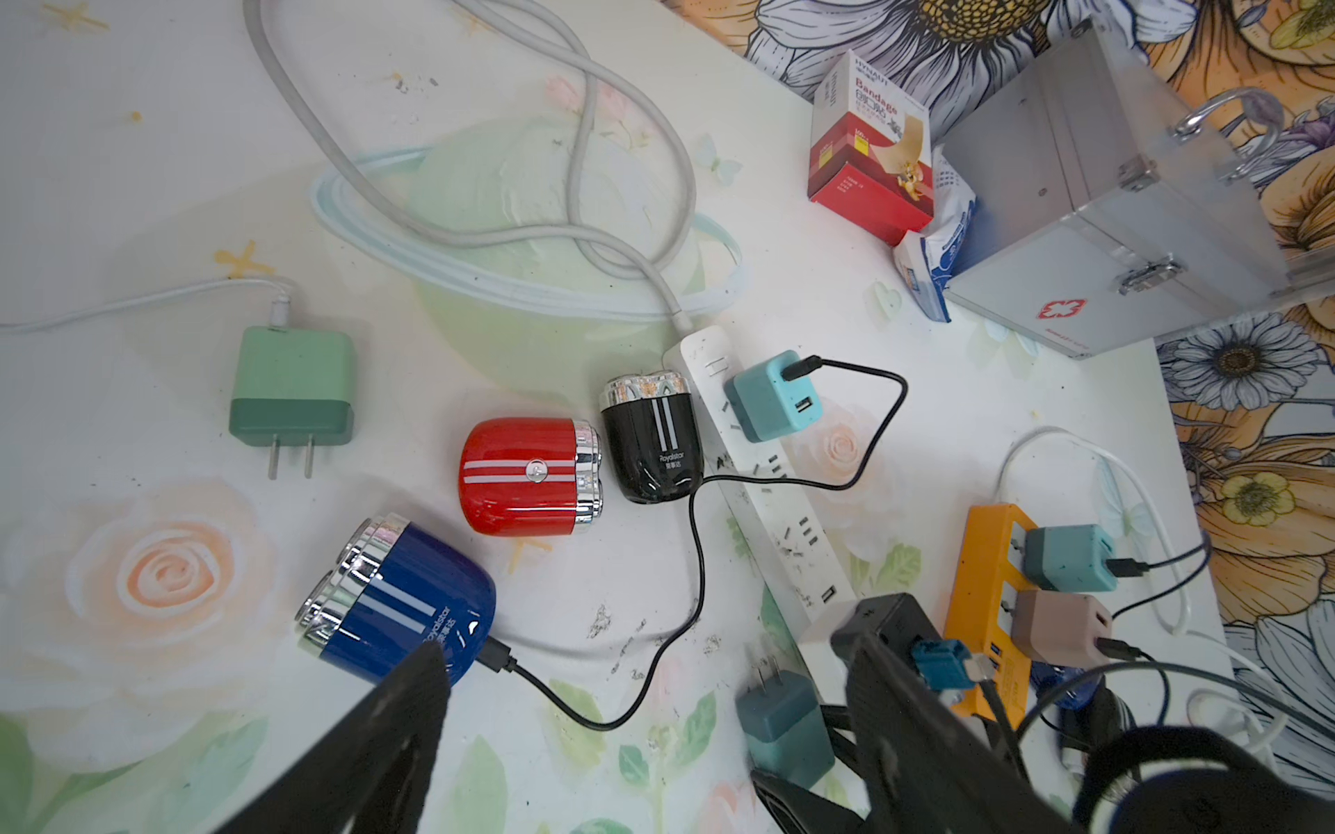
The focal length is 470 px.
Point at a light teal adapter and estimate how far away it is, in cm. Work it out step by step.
Position in the image: (772, 393)
Endpoints: (737, 416), (810, 382)
Size in pixels = sqrt((810 - 737)^2 + (416 - 382)^2) = 81 px
Actual size ≈ 4.8 cm
Depth = focal length * actual size / size in pixels = 470 * 4.8 / 81 = 27.9 cm
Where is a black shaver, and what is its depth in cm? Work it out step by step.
Position in the image: (651, 447)
Endpoints: (638, 375), (668, 501)
Size in pixels = sqrt((668 - 638)^2 + (501 - 375)^2) = 130 px
Actual size ≈ 6.9 cm
Depth = focal length * actual size / size in pixels = 470 * 6.9 / 130 = 24.9 cm
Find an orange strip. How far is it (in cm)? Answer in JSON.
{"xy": [986, 577], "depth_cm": 35.6}
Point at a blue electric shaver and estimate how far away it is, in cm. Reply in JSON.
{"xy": [404, 600], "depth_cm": 19.2}
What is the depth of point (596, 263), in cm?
30.8
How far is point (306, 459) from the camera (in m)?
0.21
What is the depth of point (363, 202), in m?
0.26
